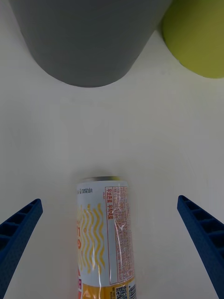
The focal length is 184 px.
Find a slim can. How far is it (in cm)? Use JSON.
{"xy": [103, 238], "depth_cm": 15.3}
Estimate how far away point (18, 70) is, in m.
0.23
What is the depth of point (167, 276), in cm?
20.0
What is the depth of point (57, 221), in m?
0.19
